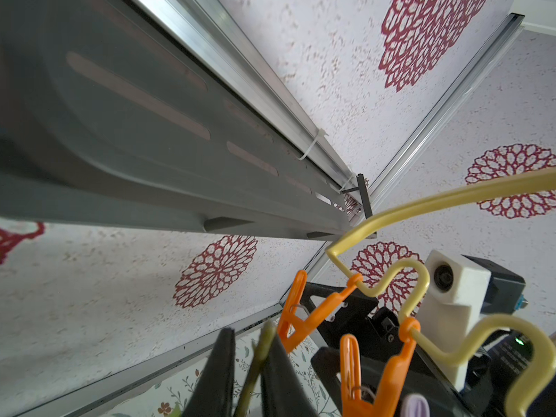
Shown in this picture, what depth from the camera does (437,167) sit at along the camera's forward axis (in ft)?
2.270

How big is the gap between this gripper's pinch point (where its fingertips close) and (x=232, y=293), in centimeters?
43.9

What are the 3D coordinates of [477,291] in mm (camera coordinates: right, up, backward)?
(126, -50, -164)

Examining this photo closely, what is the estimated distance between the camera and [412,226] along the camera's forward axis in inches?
27.68

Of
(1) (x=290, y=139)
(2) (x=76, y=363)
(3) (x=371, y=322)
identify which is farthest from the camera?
(2) (x=76, y=363)

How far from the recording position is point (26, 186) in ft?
0.197

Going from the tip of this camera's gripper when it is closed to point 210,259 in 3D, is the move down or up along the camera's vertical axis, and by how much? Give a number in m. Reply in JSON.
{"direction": "down", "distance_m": 0.025}

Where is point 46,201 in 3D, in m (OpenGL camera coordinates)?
(-0.071, 0.002, -0.064)

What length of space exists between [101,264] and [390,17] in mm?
425

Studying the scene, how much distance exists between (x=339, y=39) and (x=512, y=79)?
64.7cm

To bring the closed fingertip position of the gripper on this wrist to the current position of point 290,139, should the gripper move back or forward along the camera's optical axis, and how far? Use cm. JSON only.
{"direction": "forward", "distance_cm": 15.6}

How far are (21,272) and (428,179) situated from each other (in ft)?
2.716

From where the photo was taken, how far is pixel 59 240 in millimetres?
177

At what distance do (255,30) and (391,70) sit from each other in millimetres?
288

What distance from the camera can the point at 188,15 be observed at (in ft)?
0.395

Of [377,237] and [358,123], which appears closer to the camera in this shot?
[358,123]

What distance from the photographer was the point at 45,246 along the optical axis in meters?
0.171

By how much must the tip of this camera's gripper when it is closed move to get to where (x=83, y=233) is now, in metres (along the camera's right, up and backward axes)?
(-0.161, 0.029, -0.093)

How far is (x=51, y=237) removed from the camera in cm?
17.1

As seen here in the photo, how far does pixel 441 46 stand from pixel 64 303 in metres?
0.685

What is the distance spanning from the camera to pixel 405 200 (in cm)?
72.0

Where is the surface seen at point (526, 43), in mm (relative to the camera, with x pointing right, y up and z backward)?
(599, 376, -638)

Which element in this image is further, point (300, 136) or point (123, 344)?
point (123, 344)

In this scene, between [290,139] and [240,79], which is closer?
[240,79]

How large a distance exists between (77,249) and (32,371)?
17.0cm

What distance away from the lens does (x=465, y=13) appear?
447 millimetres

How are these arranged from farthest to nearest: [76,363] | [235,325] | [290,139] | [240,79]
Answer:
[235,325] → [76,363] → [290,139] → [240,79]
